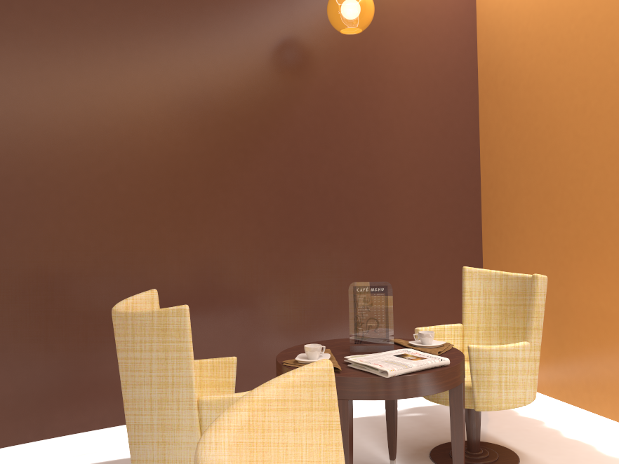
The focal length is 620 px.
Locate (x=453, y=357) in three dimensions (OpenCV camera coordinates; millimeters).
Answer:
(644, 565, 2785)

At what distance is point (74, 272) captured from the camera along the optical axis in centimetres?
370

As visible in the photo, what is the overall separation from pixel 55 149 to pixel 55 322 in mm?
1006

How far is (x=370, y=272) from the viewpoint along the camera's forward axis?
453 cm

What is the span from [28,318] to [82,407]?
621 mm

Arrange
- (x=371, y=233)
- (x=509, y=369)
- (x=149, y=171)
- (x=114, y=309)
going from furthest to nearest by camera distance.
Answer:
(x=371, y=233) → (x=149, y=171) → (x=509, y=369) → (x=114, y=309)

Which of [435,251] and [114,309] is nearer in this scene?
[114,309]

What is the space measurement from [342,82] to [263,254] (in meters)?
1.37

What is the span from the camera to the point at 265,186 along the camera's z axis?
424 cm

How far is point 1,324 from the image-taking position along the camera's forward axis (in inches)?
138

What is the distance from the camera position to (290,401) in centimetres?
116

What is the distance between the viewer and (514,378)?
3067 millimetres

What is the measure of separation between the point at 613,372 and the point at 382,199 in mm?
1892

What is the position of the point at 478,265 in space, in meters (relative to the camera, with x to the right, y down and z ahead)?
(1.32, 0.27, 4.83)

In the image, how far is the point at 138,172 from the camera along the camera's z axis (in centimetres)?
388

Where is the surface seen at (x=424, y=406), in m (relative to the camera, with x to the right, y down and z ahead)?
(0.81, 1.22, 4.37)

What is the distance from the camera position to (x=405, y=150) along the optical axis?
4.63 metres

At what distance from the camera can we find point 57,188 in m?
3.65

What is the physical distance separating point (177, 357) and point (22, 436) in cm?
188

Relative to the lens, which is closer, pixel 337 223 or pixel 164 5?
pixel 164 5

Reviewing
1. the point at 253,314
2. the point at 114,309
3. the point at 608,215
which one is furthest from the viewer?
the point at 253,314

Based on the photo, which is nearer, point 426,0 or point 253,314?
point 253,314

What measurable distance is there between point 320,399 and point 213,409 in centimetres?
116
